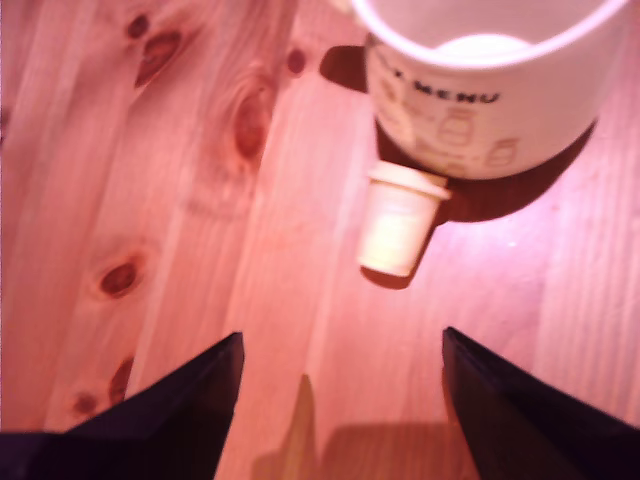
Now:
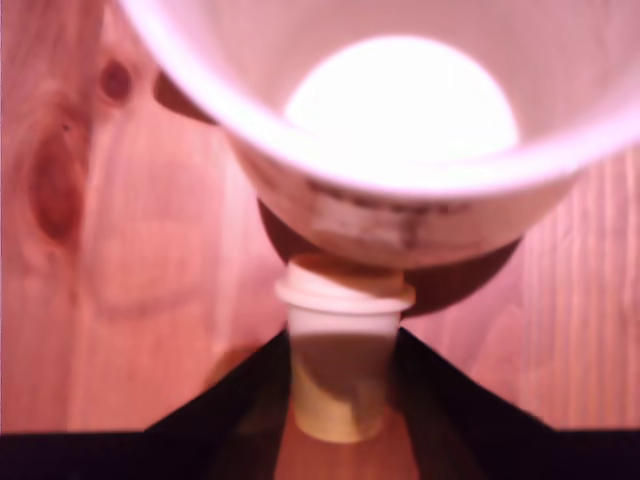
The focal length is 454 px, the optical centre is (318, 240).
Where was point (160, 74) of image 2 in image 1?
[326, 55]
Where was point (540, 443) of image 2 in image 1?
on the gripper
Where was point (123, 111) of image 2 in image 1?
[298, 80]
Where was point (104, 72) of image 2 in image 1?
[289, 56]
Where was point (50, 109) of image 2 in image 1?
[253, 78]
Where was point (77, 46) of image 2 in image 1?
[275, 39]
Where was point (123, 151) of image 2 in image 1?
[294, 105]
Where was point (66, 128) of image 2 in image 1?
[262, 89]
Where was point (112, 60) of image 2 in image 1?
[296, 48]
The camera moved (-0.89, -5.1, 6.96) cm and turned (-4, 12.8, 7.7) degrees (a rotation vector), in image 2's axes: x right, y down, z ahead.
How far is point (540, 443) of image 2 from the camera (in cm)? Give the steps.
In image 1: it moves with the camera, so can't triangulate
Estimated depth: about 5.6 cm
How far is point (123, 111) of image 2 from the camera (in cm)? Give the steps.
In image 1: (298, 80)
Lens distortion: small
With the camera's turn undone = (298, 80) rotated by (4, -12.8, -7.7) degrees = (166, 47)
Parallax in y = 47 - 111 = -64 px
Pixels from centre = 47 - 240 = -193 px
Depth = (focal length * move down - pixels from centre * move ahead) / parallax = (454 * (-5.1) - (-193) * 6.96) / (-64) = (-2315.4 - (-1343.28)) / (-64) = -972.12 / (-64) = 15.2 cm
